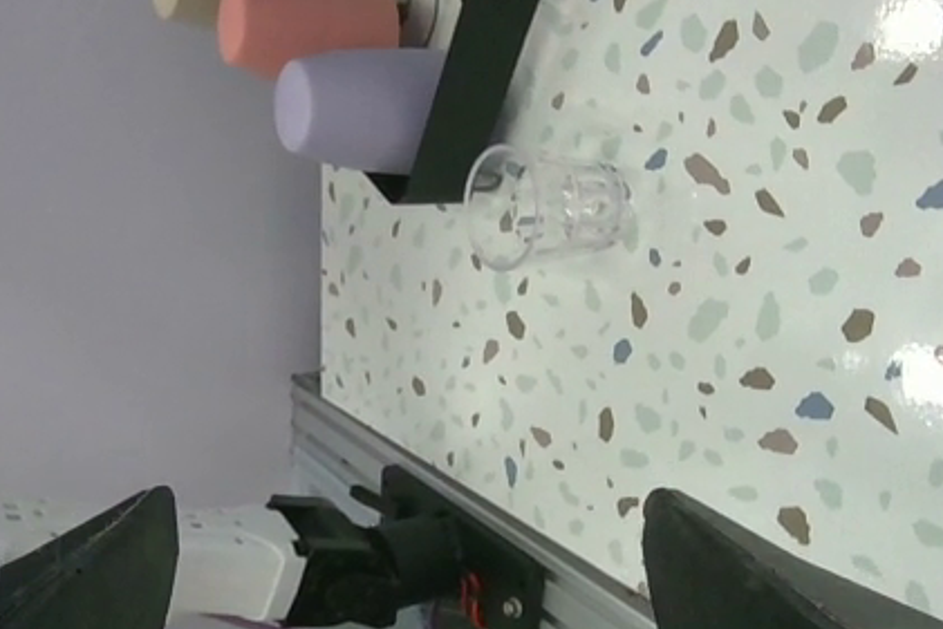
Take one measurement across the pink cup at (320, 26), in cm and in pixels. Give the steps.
Actual size: about 11.9 cm
Edge pixels: (218, 26), (399, 26)
Size in pixels = 399 - 218 = 181 px
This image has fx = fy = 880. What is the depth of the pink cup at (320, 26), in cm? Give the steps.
Depth = focal length * actual size / size in pixels = 880 * 11.9 / 181 = 57.9 cm
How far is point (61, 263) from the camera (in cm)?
73.3
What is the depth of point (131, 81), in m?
0.719
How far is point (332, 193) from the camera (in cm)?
76.5
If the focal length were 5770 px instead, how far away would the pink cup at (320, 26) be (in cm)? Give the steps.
Depth = focal length * actual size / size in pixels = 5770 * 11.9 / 181 = 379.4 cm
